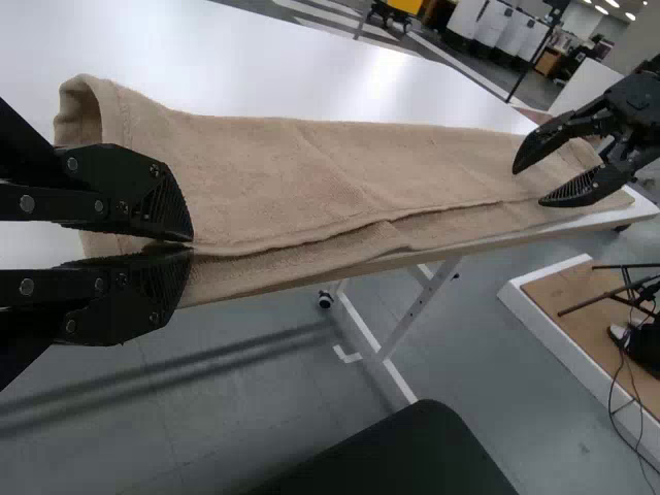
sensor-to-pixel (417, 472) distance (mm):
682
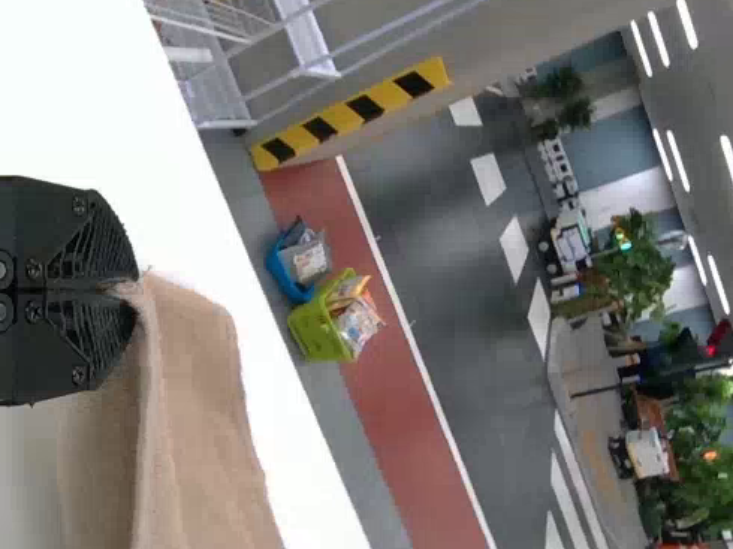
sensor-to-pixel (241, 223) distance (mm):
2076
